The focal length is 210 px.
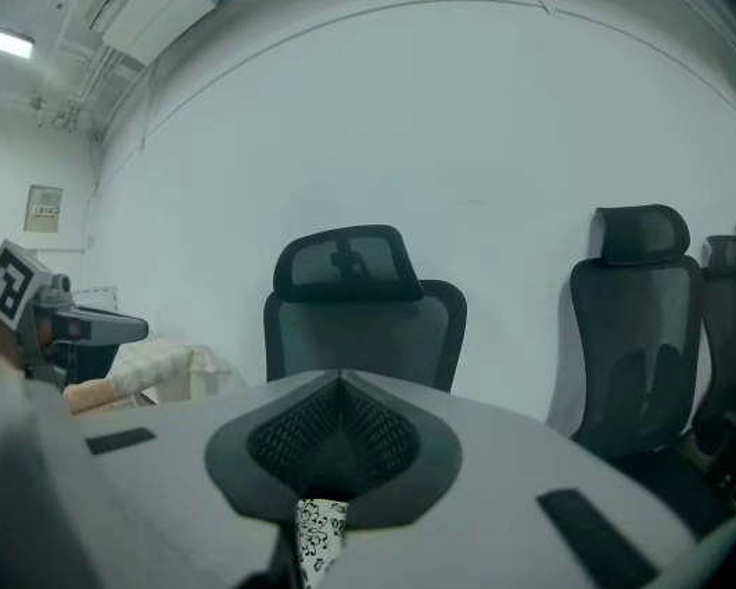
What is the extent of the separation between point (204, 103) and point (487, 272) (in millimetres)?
1510

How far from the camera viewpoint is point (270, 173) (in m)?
0.603

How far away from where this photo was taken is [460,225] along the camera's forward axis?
511 millimetres

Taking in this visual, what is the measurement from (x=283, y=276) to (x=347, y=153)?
0.414 metres

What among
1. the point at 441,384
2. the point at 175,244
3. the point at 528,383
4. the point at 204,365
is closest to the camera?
the point at 441,384

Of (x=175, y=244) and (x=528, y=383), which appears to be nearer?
(x=528, y=383)

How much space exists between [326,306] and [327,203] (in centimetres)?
30.8

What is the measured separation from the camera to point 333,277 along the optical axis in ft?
1.628

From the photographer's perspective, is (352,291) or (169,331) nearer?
(352,291)

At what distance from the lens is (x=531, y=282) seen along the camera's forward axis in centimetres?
48.9

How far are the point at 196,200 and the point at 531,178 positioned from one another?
1248 millimetres

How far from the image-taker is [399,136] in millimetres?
507

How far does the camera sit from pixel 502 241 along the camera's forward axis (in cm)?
49.3

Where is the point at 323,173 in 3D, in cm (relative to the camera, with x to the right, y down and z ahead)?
(-13.1, -36.7, 56.6)

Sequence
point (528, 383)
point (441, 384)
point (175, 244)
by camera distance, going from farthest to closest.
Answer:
point (175, 244), point (528, 383), point (441, 384)

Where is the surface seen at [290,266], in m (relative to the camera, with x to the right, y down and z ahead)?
(-0.187, -0.066, 0.481)

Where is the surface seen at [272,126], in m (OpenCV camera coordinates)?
(-0.343, -0.616, 0.580)

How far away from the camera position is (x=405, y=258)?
391 millimetres

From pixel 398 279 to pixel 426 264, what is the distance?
160 millimetres

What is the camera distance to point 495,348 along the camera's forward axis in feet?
1.743

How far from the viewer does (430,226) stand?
528 millimetres

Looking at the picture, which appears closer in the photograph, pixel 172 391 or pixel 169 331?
pixel 172 391

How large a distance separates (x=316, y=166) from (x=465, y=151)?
1.444 ft
